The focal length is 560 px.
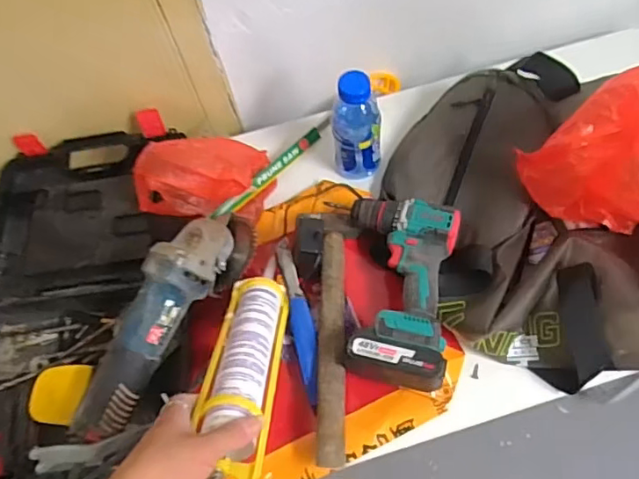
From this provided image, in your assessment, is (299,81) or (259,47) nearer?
(259,47)

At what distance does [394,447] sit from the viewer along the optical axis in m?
0.651

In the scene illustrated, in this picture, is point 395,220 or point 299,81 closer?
point 395,220

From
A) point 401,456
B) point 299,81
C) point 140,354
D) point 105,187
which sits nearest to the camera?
point 140,354

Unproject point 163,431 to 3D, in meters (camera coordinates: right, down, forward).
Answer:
(-0.119, 0.147, 0.438)

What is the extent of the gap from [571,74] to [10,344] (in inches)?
31.72

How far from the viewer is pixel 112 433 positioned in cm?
62.3

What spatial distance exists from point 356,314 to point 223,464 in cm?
30.4

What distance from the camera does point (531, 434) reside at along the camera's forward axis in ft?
4.470

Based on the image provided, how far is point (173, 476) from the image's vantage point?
415 millimetres

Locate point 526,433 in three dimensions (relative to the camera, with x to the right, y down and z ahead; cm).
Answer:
(50.8, 47.6, 136.1)

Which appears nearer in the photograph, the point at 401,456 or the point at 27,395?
the point at 27,395

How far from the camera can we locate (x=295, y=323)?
0.690 metres

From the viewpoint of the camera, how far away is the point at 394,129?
2.893ft

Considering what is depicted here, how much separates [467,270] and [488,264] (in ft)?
0.088

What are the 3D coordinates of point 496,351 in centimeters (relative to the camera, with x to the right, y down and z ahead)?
(21.3, 13.4, 66.7)

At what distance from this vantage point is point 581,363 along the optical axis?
2.030 feet

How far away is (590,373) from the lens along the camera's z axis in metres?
0.621

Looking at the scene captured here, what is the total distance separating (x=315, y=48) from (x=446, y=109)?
0.237 metres

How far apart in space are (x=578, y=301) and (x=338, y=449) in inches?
12.20

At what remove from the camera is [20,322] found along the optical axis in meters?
0.750

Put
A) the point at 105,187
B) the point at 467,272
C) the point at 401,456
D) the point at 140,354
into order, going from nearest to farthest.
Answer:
the point at 140,354 < the point at 467,272 < the point at 105,187 < the point at 401,456

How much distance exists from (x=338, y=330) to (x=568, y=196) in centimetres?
32.0
